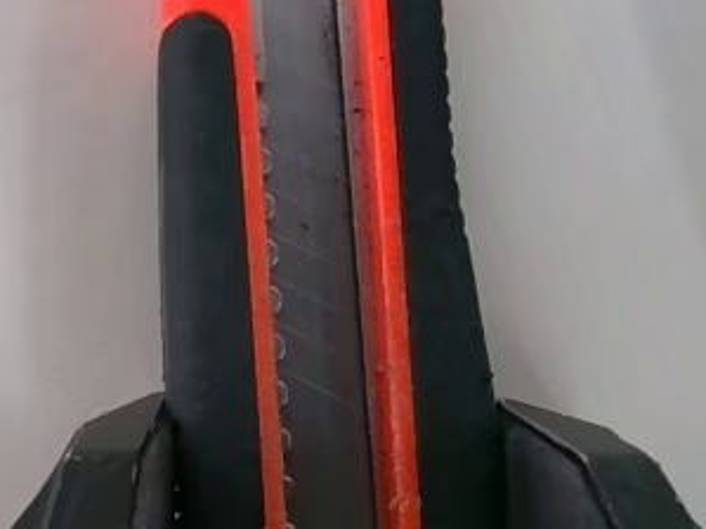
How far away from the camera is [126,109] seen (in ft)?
0.326

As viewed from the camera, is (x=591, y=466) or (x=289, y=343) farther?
(x=289, y=343)

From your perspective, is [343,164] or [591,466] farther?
[343,164]

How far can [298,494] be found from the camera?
0.092m

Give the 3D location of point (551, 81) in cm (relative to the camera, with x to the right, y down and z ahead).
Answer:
(2.2, -2.0, 10.9)

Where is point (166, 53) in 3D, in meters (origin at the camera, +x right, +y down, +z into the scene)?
(-0.020, -0.022, 0.102)

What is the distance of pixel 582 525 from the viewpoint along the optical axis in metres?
0.075

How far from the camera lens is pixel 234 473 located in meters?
0.087

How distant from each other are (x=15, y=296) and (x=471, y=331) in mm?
47

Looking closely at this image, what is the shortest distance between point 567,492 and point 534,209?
3.6 cm

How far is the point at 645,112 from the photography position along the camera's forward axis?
4.45 inches

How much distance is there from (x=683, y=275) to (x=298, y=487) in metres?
0.050

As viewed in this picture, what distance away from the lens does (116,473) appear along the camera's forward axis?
0.241 feet

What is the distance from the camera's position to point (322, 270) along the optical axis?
3.93 inches

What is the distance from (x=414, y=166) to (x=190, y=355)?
31 mm

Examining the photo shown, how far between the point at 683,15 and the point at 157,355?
74 millimetres

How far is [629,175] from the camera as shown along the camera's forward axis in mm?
110

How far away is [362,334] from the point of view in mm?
99

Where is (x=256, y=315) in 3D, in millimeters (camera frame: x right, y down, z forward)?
(-10, 5, 92)

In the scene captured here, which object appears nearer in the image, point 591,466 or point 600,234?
point 591,466

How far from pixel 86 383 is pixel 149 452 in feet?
0.053
